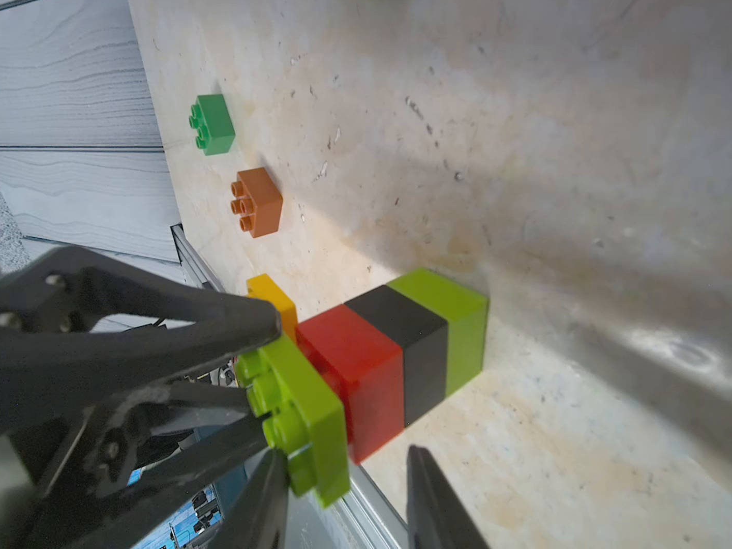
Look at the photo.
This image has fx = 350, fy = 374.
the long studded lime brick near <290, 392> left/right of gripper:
left
